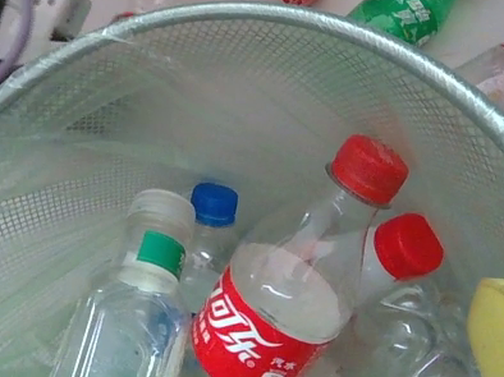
From the camera's view, does putting your hand on the right side of the red-capped cola bottle located at (x=266, y=329) and pushing move the red-capped cola bottle located at (x=266, y=329) toward the green yellow-capped bottle located at (x=413, y=3)? no
Would the green yellow-capped bottle located at (x=413, y=3) need a longer hook than the red-capped cola bottle located at (x=266, y=329) to pull it in to the camera? yes
In the camera view, does sliding the red-capped cola bottle located at (x=266, y=329) toward the green yellow-capped bottle located at (x=413, y=3) mean moving it right or left? right
To get the green yellow-capped bottle located at (x=413, y=3) sharp after focusing on the red-capped cola bottle located at (x=266, y=329), would the focus have to move farther out? yes
